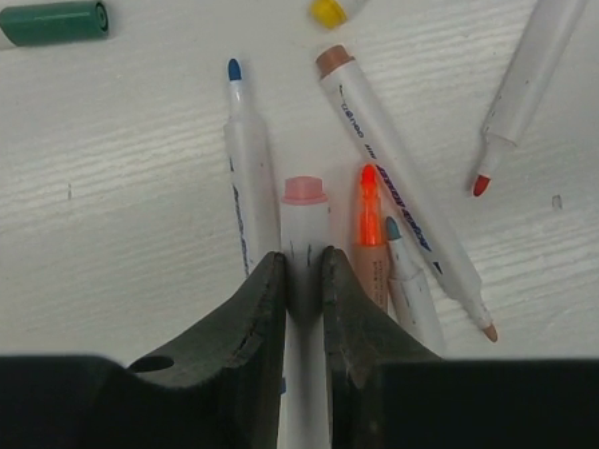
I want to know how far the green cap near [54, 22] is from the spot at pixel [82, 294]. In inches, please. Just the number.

3.6

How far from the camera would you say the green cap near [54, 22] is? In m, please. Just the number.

0.164

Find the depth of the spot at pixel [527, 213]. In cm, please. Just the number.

17.5

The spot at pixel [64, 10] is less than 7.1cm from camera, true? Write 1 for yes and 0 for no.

0

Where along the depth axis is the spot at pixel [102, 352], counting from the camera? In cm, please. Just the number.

19.1

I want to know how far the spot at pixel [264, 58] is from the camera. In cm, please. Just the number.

17.1

